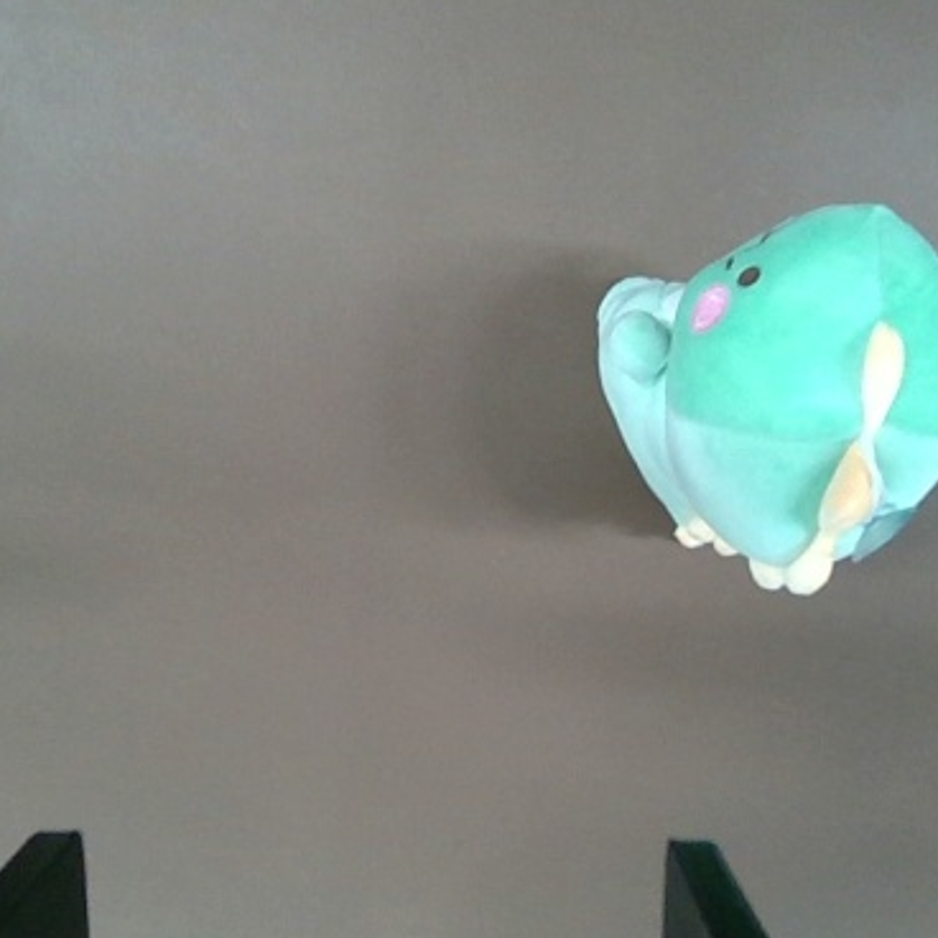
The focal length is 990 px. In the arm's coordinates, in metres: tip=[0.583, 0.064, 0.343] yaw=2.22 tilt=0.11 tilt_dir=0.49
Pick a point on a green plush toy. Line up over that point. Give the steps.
Green plush toy: pixel (791, 386)
Where the gripper would land: (433, 467)
Offset right in the picture ≈ 0.119 m
Offset up in the picture ≈ 0.059 m
Picture right, in the arm's axes = (cos(yaw), sin(yaw)) = (cos(2.22), sin(2.22)) = (-0.605, 0.797)
Picture up, in the arm's axes = (-sin(yaw), cos(yaw)) = (-0.797, -0.605)
Move = offset right × picture right + offset up × picture up = 0.119 × (-0.605, 0.797) + 0.059 × (-0.797, -0.605) = (-0.119, 0.059) m
Target = tip + move = (0.583, 0.064) + (-0.119, 0.059) = (0.464, 0.123) m
Length of the move = √((-0.119)² + 0.059²) = 0.133 m
Lined up already (within 0.02 m)? 0.133 ≥ 0.02, so no
